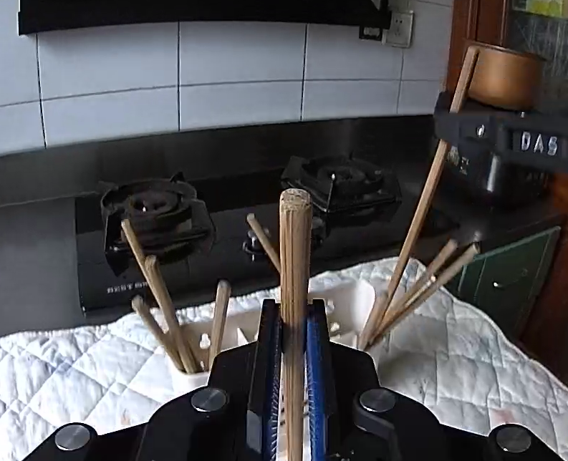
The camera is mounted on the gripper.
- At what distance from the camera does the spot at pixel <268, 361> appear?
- About 98 millimeters.
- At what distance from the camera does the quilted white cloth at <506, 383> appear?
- About 470 millimeters.
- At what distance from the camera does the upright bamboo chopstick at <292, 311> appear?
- About 118 millimeters.
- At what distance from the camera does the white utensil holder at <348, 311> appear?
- About 428 millimeters.
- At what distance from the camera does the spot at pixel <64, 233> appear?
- About 799 millimeters.
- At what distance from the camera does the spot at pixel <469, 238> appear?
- About 858 millimeters.
